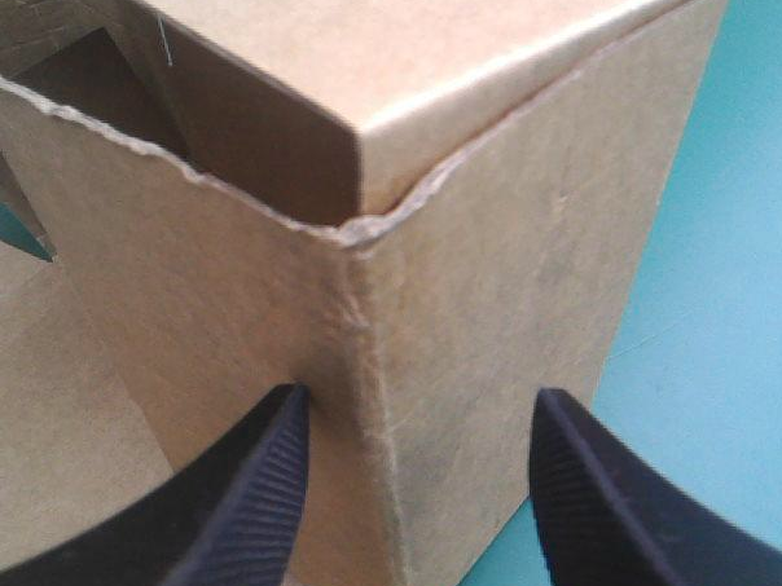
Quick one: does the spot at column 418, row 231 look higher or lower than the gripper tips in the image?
Higher
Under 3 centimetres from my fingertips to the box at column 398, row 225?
No
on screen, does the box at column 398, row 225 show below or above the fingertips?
Above
